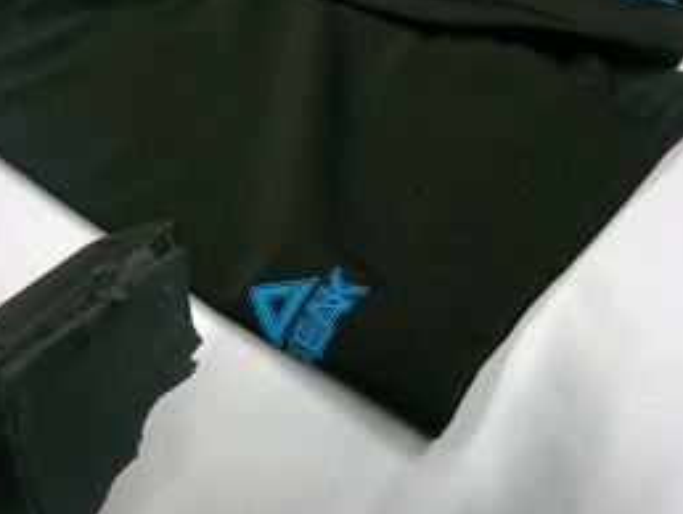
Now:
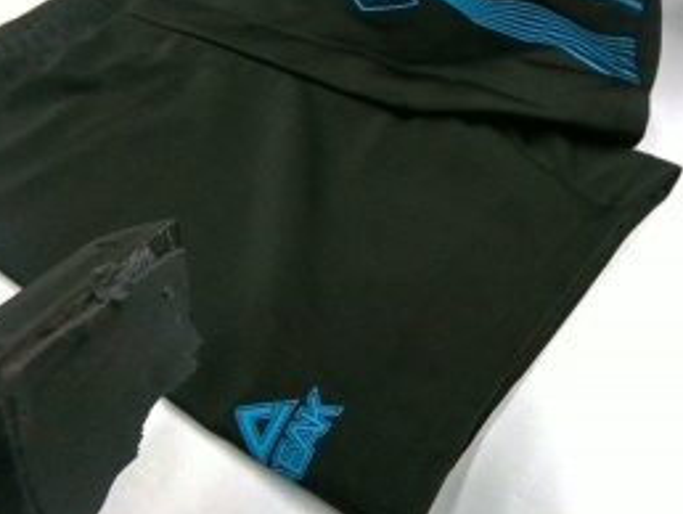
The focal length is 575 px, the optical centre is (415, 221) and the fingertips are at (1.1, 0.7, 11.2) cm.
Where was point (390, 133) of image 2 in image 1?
[417, 47]
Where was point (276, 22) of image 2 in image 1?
out of view
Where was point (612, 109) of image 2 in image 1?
[652, 26]
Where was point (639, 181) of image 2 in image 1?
[682, 96]
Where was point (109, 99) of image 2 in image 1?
[126, 13]
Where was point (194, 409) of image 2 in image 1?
[205, 292]
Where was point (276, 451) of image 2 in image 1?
[293, 330]
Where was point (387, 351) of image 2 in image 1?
[415, 240]
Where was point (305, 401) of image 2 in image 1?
[326, 279]
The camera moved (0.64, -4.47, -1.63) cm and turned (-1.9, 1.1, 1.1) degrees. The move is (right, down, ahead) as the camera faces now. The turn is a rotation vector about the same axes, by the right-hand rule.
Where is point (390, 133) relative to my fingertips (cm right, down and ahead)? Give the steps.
Match in image 1: (417, 47)
Lens distortion: small
Without the rotation = (417, 47) rotated by (1.9, -1.1, -1.1) degrees = (402, 26)
Disparity in y = 26 − 133 = -107 px
Pixels from centre = 26 − 221 = -195 px
Depth = (focal length × move down − pixels from centre × move ahead) ÷ disparity = (575 × (-4.47) − (-195) × (-1.63)) ÷ (-107) = (-2570.25 − 317.85) ÷ (-107) = -2888.1 ÷ (-107) = 27.0 cm
Right of the camera = (x − centre x) × depth ÷ focal length = (390 − 415) × 27.0 ÷ 575 = -1.2 cm
Down from the camera = (y − centre y) × depth ÷ focal length = (133 − 221) × 27.0 ÷ 575 = -4.1 cm
From the fingertips = (right, down, depth) − fingertips = (-1.2, -4.1, 27.0) − (1.1, 0.7, 11.2) = (-2.3, -4.8, 15.8) cm
If I closed now, would that point be between the fingertips? no
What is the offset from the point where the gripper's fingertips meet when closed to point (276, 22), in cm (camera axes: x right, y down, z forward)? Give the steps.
Match in image 1: out of view, so can't triangulate
Estimated depth ≈ 32.0 cm
Right of the camera = (x − centre x) × depth ÷ focal length = (276 − 415) × 32.0 ÷ 575 = -7.7 cm
Down from the camera = (y − centre y) × depth ÷ focal length = (22 − 221) × 32.0 ÷ 575 = -11.1 cm
From the fingertips = (right, down, depth) − fingertips = (-7.7, -11.1, 32.0) − (1.1, 0.7, 11.2) = (-8.8, -11.8, 20.8) cm
If I closed now, would that point be between the fingertips? no
